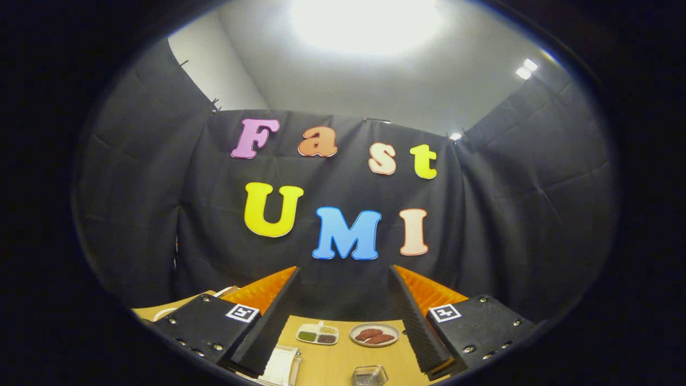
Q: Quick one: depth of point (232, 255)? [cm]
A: 76.5
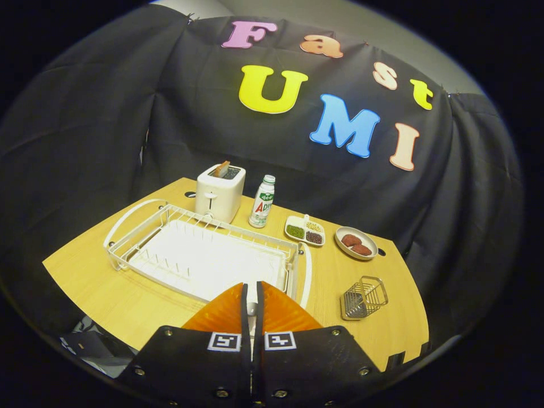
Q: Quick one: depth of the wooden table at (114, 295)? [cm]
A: 22.1
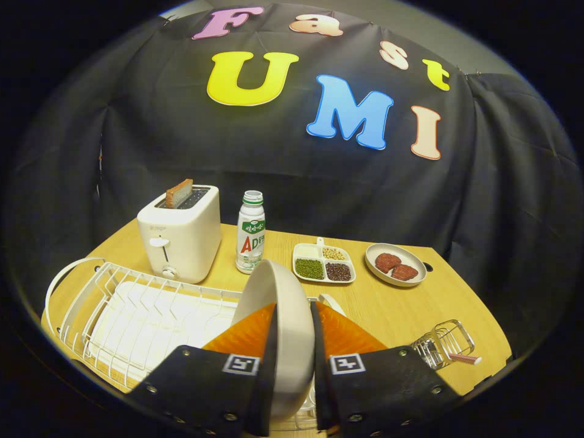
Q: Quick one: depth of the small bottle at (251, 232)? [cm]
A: 35.3
